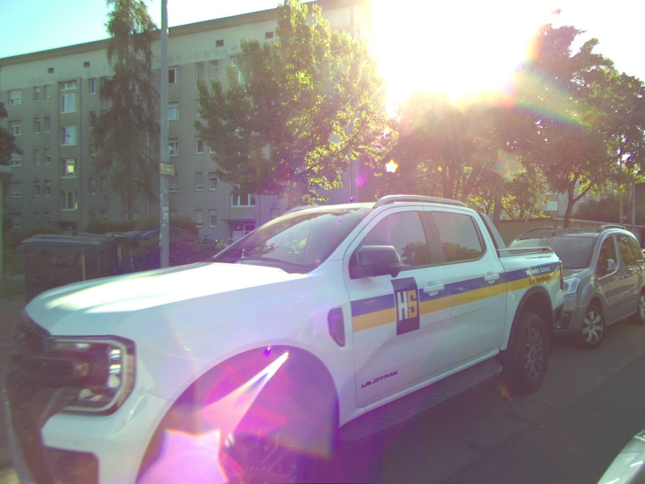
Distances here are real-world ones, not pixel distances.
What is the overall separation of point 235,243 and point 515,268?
2.61 meters

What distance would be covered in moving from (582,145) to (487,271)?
1387 cm

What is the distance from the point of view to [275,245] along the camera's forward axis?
289cm

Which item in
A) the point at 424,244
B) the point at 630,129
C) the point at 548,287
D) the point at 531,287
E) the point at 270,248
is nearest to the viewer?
the point at 270,248

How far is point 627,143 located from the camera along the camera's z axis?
19.9 meters

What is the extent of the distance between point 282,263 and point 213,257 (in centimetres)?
118

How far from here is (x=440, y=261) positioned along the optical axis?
3.09m

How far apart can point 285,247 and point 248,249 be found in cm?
47

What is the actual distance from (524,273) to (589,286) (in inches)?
97.9

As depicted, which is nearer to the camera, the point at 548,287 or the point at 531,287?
the point at 531,287

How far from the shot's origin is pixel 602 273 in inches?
238

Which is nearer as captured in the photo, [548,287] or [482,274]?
[482,274]

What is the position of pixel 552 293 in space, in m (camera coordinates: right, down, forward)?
(2.49, 0.54, 4.33)

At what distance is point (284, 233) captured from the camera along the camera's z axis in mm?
3071

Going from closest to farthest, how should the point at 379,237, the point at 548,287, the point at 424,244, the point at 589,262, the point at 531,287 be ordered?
the point at 379,237 < the point at 424,244 < the point at 531,287 < the point at 548,287 < the point at 589,262

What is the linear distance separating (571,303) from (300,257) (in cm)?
447

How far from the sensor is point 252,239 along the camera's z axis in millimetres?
3294

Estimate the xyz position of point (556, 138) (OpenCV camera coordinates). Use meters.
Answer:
(9.29, -3.95, 15.77)

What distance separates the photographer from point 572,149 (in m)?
14.8

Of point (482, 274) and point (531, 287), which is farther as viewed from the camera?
point (531, 287)

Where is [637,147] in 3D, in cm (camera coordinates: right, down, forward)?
(1555, -449, 1961)

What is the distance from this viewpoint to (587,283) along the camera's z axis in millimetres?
6039

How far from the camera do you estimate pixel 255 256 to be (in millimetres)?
2845
